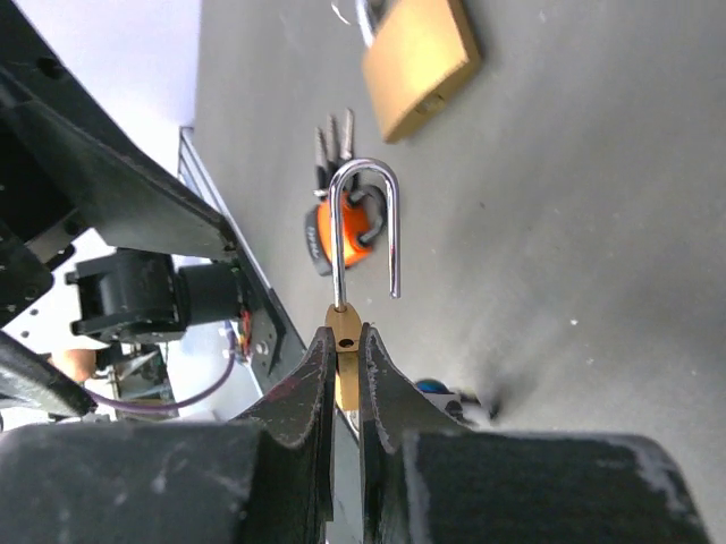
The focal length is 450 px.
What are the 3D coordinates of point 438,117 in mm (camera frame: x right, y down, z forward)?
(38, -79, 220)

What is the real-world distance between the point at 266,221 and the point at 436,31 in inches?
10.56

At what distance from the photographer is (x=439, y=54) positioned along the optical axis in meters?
0.194

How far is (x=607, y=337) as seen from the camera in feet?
0.533

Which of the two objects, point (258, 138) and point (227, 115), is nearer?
point (258, 138)

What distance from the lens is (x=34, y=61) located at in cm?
13.7

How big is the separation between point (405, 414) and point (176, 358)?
0.909 meters

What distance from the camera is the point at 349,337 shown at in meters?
0.134

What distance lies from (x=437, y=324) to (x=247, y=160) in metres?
0.295

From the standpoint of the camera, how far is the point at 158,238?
15.3 cm

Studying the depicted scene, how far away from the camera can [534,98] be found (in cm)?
17.5

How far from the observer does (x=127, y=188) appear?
14.0 centimetres

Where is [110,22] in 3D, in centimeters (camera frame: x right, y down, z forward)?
(-30.1, -30.3, 52.5)

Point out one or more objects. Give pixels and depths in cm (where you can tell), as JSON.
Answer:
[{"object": "large brass padlock", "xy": [420, 62], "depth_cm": 20.2}, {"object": "thin silver keys", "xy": [331, 141], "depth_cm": 30.5}, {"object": "small brass padlock", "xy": [343, 323], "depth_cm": 14.8}, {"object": "orange-and-black padlock", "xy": [342, 237]}]

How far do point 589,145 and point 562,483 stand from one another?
6.18 inches

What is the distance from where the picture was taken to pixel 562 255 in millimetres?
174

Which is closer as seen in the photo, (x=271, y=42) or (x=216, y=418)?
(x=271, y=42)
